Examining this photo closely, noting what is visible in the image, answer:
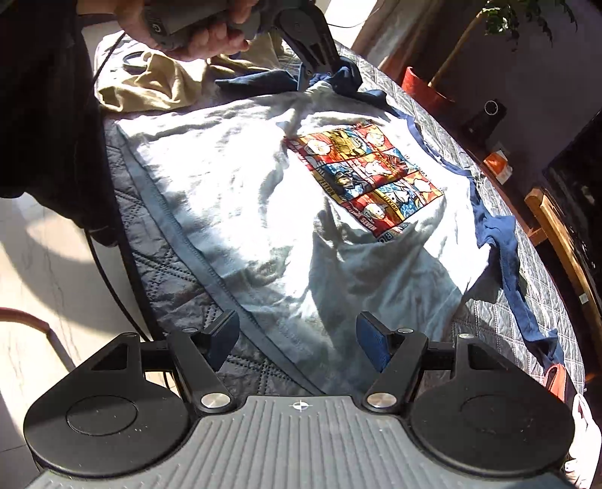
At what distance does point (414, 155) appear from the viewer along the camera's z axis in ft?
1.399

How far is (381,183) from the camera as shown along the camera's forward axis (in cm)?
34.5

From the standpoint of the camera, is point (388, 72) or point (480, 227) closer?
point (480, 227)

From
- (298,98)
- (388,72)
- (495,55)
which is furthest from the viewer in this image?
(388,72)

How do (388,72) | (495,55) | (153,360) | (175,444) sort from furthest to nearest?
(388,72) > (495,55) > (153,360) > (175,444)

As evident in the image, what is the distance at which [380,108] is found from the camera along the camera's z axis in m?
0.475

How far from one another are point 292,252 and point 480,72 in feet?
4.085

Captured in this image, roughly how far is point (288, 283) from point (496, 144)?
1244 mm

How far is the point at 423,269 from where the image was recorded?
0.302 metres

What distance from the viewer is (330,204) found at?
0.297 m

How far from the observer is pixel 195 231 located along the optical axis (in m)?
0.228

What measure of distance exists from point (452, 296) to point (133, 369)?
328 mm

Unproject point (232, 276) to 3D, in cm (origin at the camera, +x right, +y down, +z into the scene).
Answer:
(-5.5, 1.9, 22.3)

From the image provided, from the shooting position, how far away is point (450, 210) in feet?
1.282

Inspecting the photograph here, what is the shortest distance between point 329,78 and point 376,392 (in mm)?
464

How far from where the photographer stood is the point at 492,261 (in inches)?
14.39

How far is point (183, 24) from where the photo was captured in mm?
127

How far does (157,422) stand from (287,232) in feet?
0.739

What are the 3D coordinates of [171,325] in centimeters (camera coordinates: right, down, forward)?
(-9.3, 5.2, 18.4)

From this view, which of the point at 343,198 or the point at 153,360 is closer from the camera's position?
the point at 153,360

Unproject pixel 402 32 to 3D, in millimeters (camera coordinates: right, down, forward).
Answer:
(445, -962, 882)

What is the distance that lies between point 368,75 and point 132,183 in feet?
1.947

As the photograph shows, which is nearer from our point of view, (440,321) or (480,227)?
(440,321)
